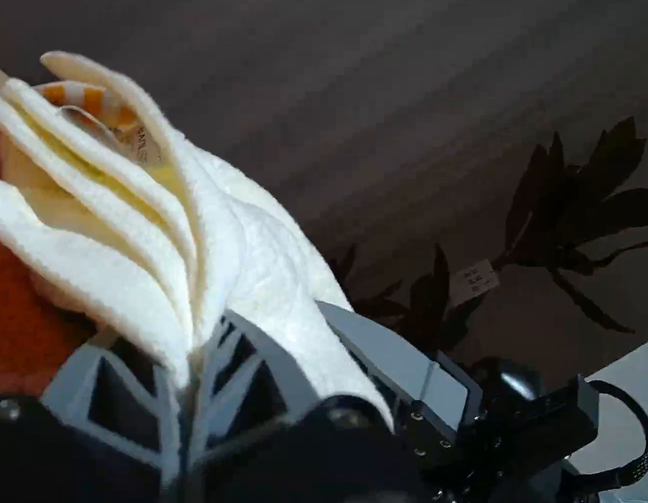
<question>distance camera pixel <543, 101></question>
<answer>Approx. 129.9 centimeters.</answer>
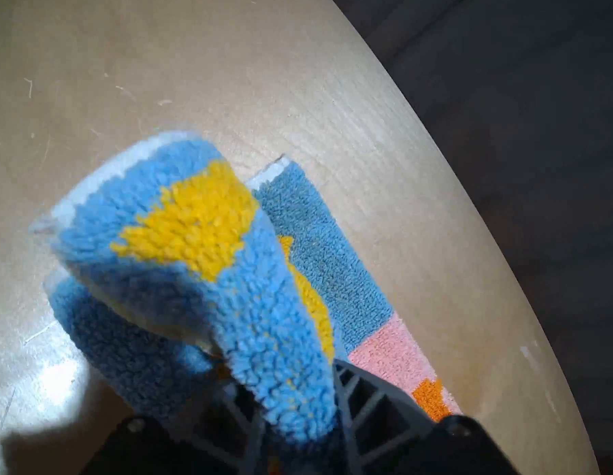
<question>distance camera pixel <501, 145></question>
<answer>Approx. 73.9 centimeters.</answer>
